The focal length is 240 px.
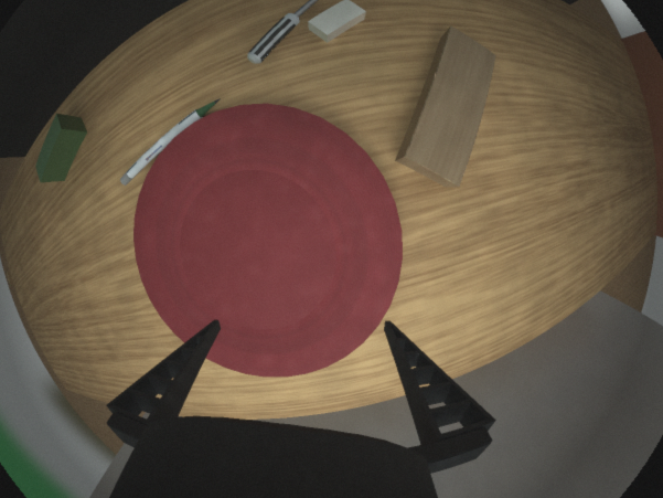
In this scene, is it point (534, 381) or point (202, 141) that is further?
point (534, 381)

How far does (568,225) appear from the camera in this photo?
0.210 metres

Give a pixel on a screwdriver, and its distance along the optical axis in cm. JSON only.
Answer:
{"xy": [279, 32], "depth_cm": 14.9}

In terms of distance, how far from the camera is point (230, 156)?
182 mm

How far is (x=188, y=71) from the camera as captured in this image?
0.165 metres

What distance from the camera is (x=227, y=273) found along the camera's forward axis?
0.211 m

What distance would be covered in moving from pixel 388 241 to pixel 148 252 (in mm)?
233

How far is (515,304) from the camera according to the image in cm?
23.2

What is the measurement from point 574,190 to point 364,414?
25.31 inches

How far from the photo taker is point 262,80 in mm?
173

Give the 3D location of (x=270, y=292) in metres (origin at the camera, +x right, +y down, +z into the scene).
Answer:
(-0.056, 0.040, 0.216)

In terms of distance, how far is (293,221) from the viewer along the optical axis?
7.91 inches

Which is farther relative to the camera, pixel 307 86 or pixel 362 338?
pixel 362 338

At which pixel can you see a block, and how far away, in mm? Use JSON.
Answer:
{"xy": [449, 109], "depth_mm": 157}

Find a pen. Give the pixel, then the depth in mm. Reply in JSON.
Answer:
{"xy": [164, 141], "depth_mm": 173}

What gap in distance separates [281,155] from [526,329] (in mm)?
367

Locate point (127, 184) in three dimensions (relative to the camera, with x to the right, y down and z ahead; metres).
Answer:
(-0.221, -0.070, 0.190)

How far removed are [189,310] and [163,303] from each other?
31mm

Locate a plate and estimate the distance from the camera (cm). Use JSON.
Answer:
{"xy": [268, 239], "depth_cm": 20.4}

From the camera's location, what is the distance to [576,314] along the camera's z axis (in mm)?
499

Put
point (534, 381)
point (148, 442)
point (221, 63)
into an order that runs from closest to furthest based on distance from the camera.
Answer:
point (148, 442) < point (221, 63) < point (534, 381)
